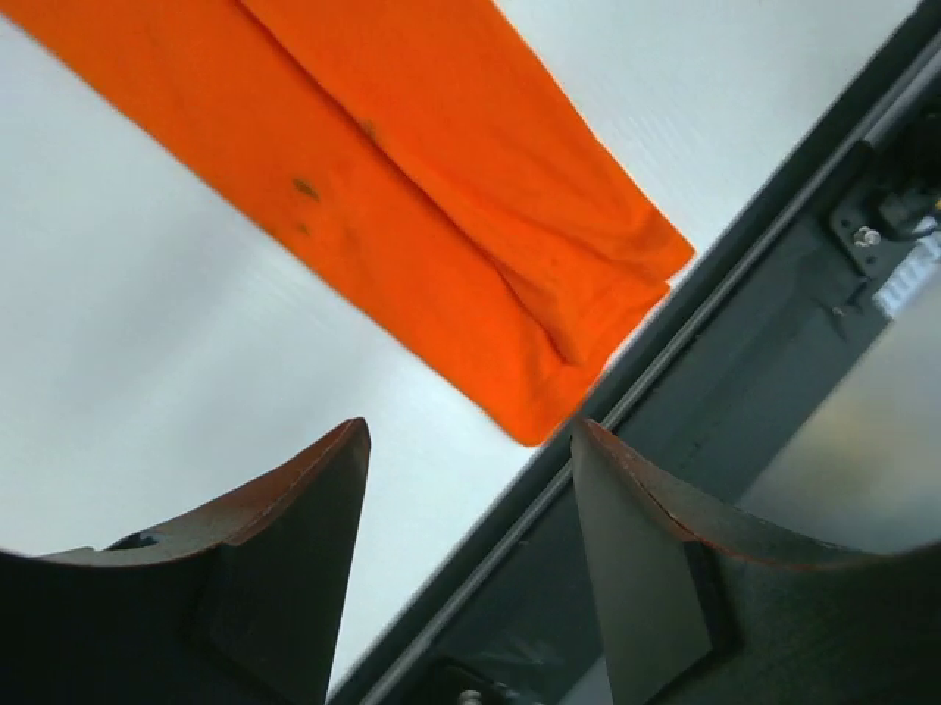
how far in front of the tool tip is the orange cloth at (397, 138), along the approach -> Along where the gripper points, the separation between its tips and the orange cloth at (397, 138) is 20.1 cm.
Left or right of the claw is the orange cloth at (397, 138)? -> For alignment with the orange cloth at (397, 138), the direction of travel is left.
